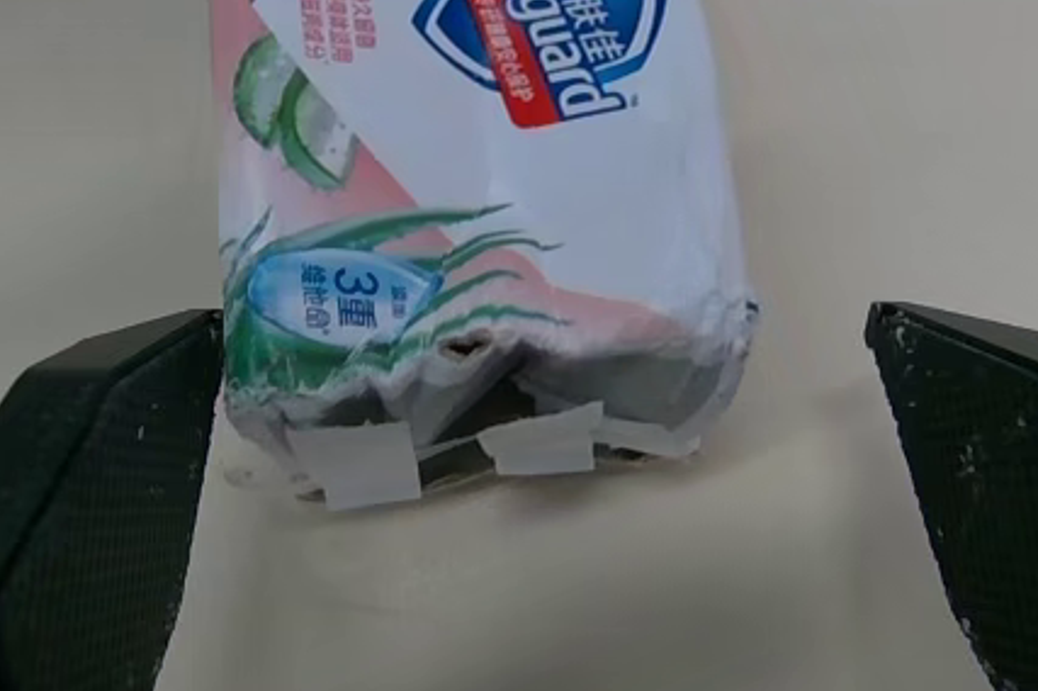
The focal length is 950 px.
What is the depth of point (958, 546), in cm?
8.5
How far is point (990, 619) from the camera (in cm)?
8.0
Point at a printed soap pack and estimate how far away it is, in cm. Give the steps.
Position in the image: (475, 198)
Edges: (220, 99), (715, 79)
Apparent size = √((715 − 220)² + (99 − 79)²) = 495 px
Real size ≈ 5.2 cm
Distance from the camera = focal length × real size ÷ apparent size = 950 × 5.2 ÷ 495 = 10.0 cm
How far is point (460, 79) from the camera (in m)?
0.101
